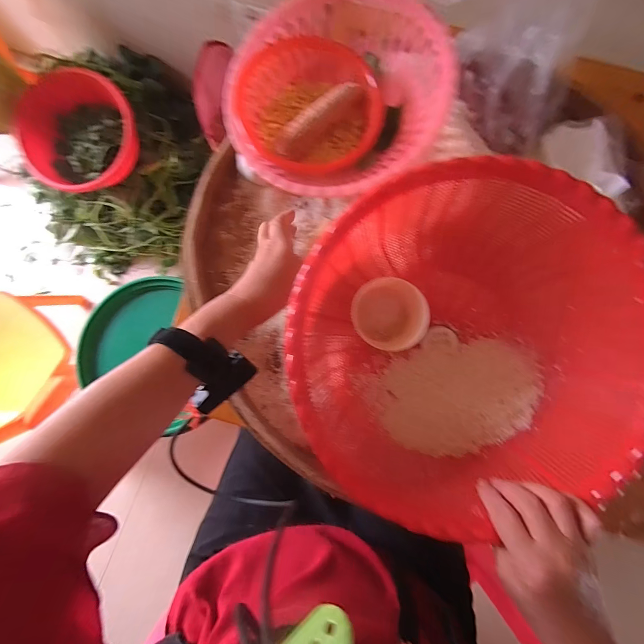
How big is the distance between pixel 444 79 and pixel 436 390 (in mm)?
361

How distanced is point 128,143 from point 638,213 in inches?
42.59

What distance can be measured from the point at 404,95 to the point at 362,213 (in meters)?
0.242

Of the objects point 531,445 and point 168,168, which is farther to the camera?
point 168,168

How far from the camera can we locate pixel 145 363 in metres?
0.268

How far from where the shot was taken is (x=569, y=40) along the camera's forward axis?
42.1 cm

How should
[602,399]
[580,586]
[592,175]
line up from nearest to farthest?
[580,586] → [602,399] → [592,175]

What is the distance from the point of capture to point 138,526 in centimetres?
98.3

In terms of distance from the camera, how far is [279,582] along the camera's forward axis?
0.357 metres

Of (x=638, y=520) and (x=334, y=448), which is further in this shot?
(x=638, y=520)

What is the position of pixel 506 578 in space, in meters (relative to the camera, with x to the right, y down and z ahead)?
(0.169, 0.234, 0.301)

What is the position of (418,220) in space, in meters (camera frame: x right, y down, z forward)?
(0.110, -0.117, 0.378)

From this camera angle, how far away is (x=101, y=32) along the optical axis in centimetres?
118.3

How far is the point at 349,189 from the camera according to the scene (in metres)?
0.364

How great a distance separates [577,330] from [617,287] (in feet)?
0.216

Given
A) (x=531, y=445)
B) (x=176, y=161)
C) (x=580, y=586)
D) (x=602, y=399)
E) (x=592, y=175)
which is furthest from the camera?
(x=176, y=161)

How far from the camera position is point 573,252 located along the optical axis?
0.353 meters

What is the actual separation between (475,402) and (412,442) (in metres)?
0.093

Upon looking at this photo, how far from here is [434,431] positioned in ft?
1.332

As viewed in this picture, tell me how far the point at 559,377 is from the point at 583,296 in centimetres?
10.1

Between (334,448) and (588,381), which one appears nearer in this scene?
(334,448)

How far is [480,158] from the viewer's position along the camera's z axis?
304 mm

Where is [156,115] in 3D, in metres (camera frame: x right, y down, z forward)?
(-0.499, -0.624, 0.993)
